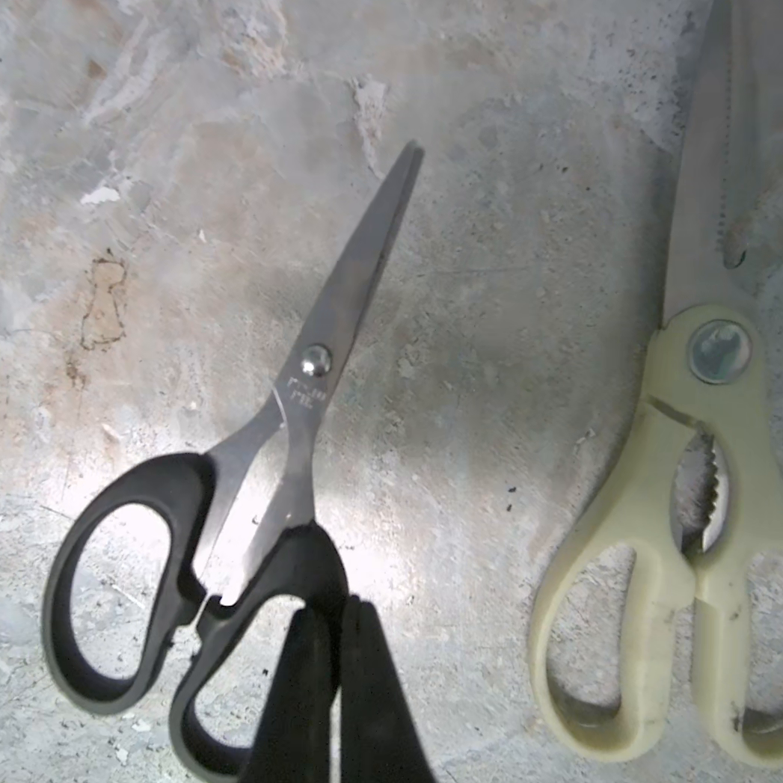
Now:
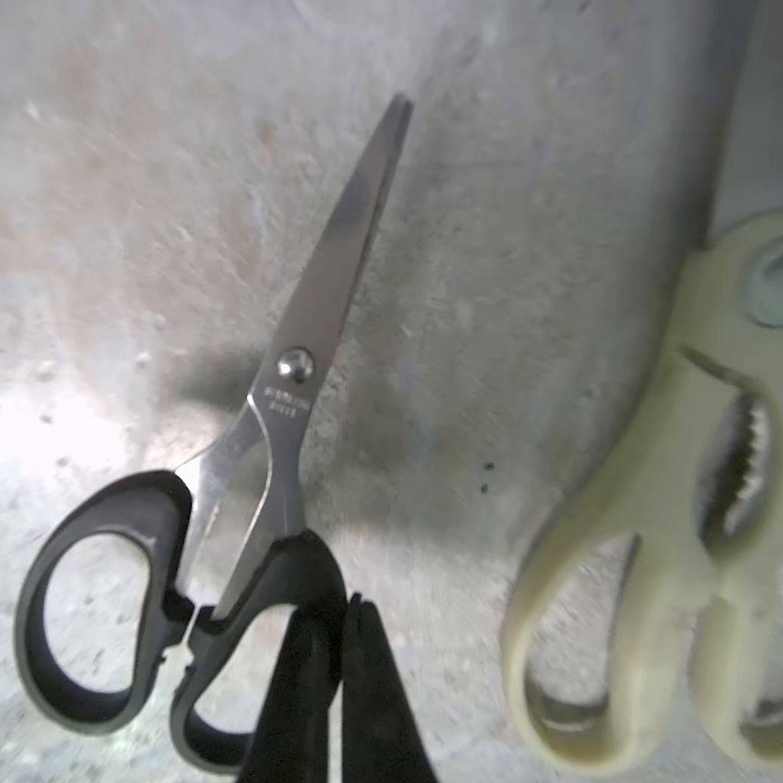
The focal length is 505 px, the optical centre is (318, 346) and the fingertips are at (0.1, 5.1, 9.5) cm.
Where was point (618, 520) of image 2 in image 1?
[611, 531]
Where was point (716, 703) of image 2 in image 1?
[711, 700]
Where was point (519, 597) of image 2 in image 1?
[539, 600]
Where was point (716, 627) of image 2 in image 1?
[704, 632]
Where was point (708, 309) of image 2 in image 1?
[665, 370]
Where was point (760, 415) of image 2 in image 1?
[716, 451]
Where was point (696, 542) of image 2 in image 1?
[676, 551]
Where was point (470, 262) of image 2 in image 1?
[493, 336]
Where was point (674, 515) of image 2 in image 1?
[657, 528]
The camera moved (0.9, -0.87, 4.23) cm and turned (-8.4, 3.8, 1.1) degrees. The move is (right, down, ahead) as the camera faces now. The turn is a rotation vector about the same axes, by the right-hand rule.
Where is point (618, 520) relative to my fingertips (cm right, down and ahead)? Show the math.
In image 1: (611, 531)
Lens distortion: small
With the camera's turn undone = (611, 531) rotated by (8.4, -3.8, -1.1) degrees = (560, 441)
Shift in y = 441 − 520 = -79 px
Pixels from centre = 441 − 346 = 95 px
Depth = (focal length × move down − pixels from centre × move ahead) / shift = (505 × (-0.87) − 95 × 4.23) / (-79) = (-439.35 − 401.85) / (-79) = -841.2 / (-79) = 10.6 cm
Right of the camera ≈ 6.3 cm
Down from the camera ≈ 3.4 cm
From the fingertips = (right, down, depth) − fingertips = (6.3, 3.4, 10.6) − (0.1, 5.1, 9.5) = (6.2, -1.7, 1.1) cm
If I closed now, would that point be between the fingertips? no
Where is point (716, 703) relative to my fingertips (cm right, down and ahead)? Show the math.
In image 1: (711, 700)
Lens distortion: small
With the camera's turn undone = (711, 700) rotated by (8.4, -3.8, -1.1) degrees = (636, 580)
Shift in y = 580 − 703 = -123 px
Pixels from centre = 580 − 346 = 234 px
Depth = (focal length × move down − pixels from centre × move ahead) / shift = (505 × (-0.87) − 234 × 4.23) / (-123) = (-439.35 − 989.82) / (-123) = -1429.17 / (-123) = 11.6 cm
Right of the camera ≈ 9.1 cm
Down from the camera ≈ 7.7 cm
From the fingertips = (right, down, depth) − fingertips = (9.1, 7.7, 11.6) − (0.1, 5.1, 9.5) = (9.0, 2.6, 2.1) cm
If I closed now, would that point be between the fingertips? no
